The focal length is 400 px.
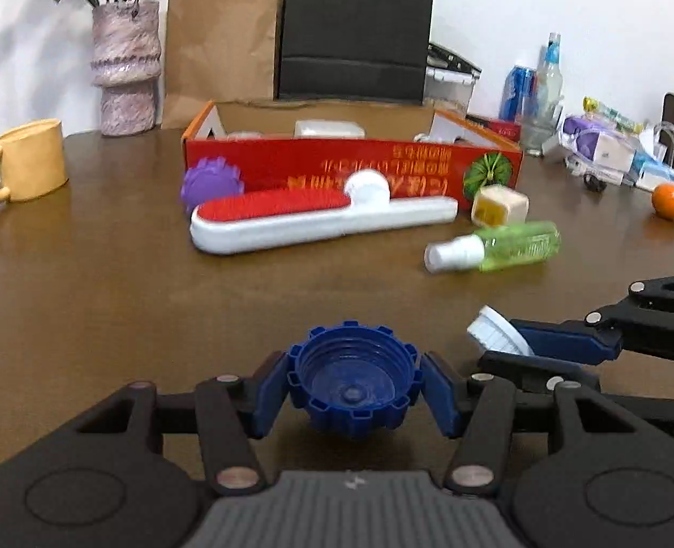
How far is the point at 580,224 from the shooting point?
1.325ft

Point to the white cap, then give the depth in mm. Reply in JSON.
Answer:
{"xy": [493, 327], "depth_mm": 187}

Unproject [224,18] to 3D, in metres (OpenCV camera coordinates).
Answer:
(-0.202, -0.441, 0.576)

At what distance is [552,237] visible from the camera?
0.305 m

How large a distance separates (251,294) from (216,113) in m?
0.340

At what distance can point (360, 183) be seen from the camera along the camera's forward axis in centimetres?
33.9

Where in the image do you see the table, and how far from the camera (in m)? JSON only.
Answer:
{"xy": [90, 290], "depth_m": 0.240}

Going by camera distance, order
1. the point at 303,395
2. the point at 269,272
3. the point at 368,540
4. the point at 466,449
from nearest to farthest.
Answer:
the point at 368,540 < the point at 466,449 < the point at 303,395 < the point at 269,272

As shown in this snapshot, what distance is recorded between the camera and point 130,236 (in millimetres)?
306

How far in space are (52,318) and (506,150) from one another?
416 mm

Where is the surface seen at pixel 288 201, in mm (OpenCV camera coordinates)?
(-37, -56, 303)

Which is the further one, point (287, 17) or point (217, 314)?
point (287, 17)

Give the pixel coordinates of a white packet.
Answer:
(328,129)

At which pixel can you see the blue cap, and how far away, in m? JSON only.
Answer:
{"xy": [353, 387], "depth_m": 0.151}

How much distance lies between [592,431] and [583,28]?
103.7cm

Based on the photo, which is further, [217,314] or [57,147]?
[57,147]

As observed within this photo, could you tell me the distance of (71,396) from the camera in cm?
16.6

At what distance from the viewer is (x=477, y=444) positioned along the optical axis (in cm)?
7.1

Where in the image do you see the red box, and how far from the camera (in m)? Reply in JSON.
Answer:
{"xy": [353, 161], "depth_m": 0.340}

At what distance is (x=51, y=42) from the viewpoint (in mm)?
557

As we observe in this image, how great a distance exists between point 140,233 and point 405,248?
0.730ft

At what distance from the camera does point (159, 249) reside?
0.291m
